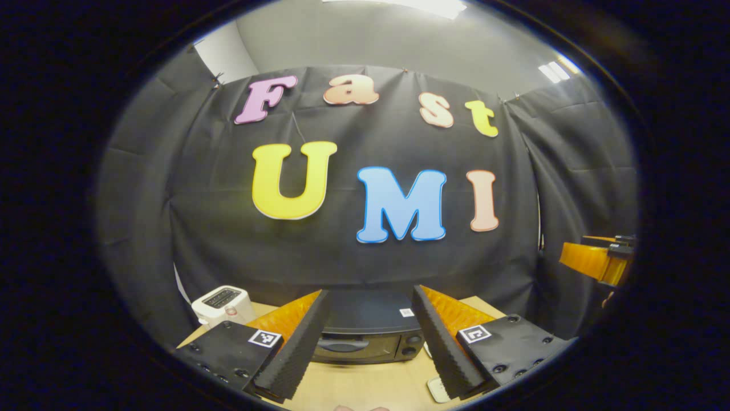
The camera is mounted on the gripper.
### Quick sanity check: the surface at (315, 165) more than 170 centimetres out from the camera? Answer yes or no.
no

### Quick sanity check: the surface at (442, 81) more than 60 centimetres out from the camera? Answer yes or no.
yes

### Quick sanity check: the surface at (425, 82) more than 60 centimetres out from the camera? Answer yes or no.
yes

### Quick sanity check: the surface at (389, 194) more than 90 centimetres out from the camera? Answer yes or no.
no

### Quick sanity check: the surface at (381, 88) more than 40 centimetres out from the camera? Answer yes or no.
yes

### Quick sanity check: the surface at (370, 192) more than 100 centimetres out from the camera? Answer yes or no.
no

